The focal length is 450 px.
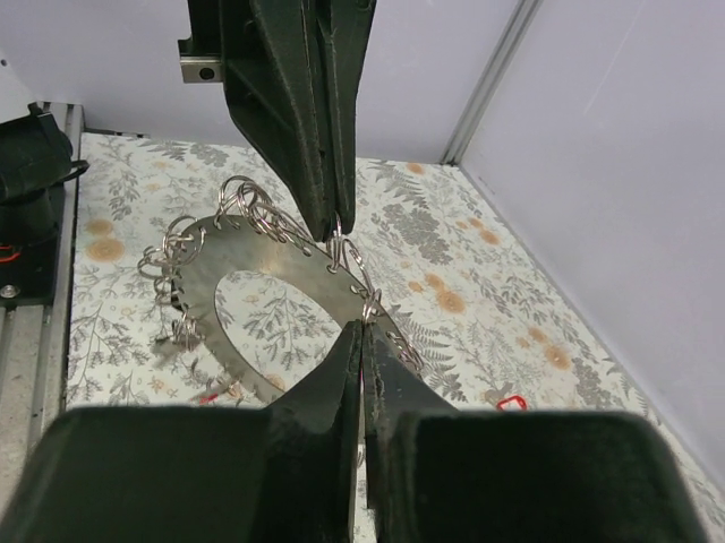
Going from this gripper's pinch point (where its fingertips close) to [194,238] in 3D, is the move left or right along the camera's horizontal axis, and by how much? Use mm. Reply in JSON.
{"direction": "left", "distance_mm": 72}

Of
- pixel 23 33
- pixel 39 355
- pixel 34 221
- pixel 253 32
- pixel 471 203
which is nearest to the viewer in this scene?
pixel 253 32

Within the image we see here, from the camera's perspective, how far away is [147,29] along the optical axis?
64.7 cm

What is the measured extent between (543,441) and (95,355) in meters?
0.479

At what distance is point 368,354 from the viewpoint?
11.4 centimetres

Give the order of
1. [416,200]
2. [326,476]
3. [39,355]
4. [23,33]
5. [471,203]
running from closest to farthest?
[326,476]
[39,355]
[23,33]
[416,200]
[471,203]

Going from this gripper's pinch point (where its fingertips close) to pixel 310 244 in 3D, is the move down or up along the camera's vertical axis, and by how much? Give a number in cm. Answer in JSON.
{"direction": "up", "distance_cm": 3.1}

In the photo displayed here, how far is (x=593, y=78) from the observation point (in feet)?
2.349

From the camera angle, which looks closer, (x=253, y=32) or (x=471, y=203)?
(x=253, y=32)

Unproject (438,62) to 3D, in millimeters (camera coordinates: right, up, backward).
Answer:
(140, 413, -850)

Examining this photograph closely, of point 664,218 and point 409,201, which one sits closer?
point 664,218

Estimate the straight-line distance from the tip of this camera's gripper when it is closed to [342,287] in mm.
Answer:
30

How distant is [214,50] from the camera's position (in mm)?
182

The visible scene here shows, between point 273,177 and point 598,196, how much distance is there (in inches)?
20.97

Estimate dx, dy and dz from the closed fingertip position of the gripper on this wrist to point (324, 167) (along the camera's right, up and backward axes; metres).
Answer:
(-0.014, 0.056, -0.003)

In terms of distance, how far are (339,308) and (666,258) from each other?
2.083 feet

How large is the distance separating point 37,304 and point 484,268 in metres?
0.602

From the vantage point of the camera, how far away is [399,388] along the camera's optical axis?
0.297 feet

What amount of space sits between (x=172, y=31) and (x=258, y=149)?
0.625m

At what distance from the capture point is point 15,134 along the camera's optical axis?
0.386 meters

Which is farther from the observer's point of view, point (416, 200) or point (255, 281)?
point (416, 200)

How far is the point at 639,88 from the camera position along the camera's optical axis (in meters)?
0.653

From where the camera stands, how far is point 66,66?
0.646 metres

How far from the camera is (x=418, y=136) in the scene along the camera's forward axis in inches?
37.96

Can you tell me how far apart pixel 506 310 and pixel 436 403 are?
629 millimetres

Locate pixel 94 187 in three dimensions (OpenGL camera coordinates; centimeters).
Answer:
(-35.8, 11.8, -57.8)

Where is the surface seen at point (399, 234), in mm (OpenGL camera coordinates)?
(53, 68, -724)
